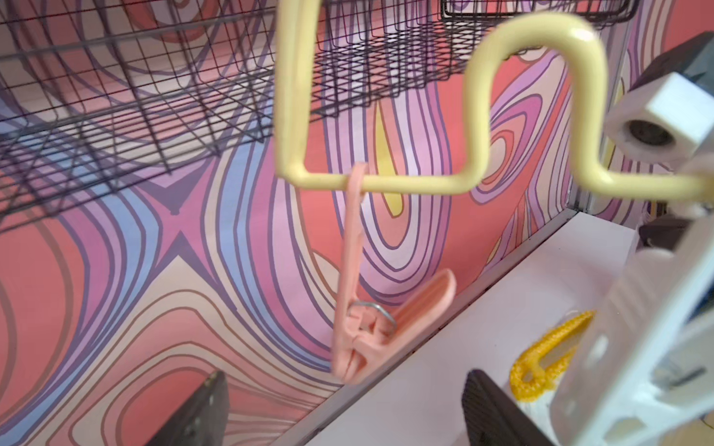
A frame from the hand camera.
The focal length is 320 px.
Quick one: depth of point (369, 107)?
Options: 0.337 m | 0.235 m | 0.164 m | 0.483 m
0.337 m
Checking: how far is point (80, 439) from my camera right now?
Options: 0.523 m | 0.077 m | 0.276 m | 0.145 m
0.276 m
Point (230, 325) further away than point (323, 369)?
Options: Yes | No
No
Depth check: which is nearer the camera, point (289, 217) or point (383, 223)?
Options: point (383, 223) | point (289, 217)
point (289, 217)
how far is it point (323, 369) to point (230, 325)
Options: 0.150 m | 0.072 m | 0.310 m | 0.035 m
0.150 m
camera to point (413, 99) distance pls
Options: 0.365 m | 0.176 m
0.365 m
